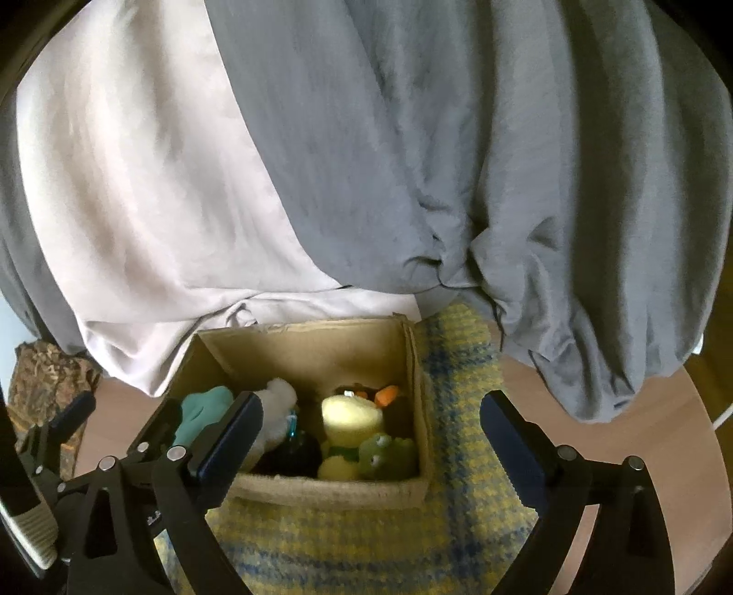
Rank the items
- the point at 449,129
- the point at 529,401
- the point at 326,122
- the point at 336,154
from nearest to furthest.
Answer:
the point at 326,122 → the point at 336,154 → the point at 449,129 → the point at 529,401

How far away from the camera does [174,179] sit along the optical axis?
23.6cm

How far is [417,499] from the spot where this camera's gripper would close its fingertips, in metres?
0.145

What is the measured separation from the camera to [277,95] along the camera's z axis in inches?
8.31

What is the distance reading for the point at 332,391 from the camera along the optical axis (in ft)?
1.095

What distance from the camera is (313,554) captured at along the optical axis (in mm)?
216

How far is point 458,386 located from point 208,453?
34.0 centimetres

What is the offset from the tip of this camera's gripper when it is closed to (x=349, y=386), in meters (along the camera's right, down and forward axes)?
(-0.025, 0.049, 0.196)

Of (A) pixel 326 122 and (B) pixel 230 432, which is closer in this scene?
(B) pixel 230 432

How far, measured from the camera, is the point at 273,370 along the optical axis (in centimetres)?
30.8

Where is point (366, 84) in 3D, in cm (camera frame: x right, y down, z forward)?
(-0.4, -19.9, 18.6)

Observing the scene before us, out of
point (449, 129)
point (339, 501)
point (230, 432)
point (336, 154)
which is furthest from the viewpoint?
point (449, 129)

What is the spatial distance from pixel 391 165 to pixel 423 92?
0.317 ft

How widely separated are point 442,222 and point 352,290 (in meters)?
0.184

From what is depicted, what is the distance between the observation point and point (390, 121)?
0.715 feet

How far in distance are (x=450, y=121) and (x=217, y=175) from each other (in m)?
0.292

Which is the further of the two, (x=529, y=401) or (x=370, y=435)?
(x=529, y=401)

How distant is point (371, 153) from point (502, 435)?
9.81 inches

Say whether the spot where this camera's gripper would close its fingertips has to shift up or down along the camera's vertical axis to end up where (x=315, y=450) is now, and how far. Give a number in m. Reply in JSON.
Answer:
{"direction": "down", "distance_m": 0.108}

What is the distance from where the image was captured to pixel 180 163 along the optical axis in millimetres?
233

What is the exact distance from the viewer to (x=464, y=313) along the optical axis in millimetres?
456

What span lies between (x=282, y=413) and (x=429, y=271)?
0.918 feet

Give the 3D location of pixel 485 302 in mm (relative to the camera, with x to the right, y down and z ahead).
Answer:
(195, -20, 451)

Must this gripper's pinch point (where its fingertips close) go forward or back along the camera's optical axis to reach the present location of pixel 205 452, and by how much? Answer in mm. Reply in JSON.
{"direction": "back", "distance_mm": 63}

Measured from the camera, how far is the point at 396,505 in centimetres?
22.0

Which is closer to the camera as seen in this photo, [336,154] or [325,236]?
[336,154]

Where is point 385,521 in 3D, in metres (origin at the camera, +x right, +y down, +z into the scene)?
(0.017, 0.221, 0.241)
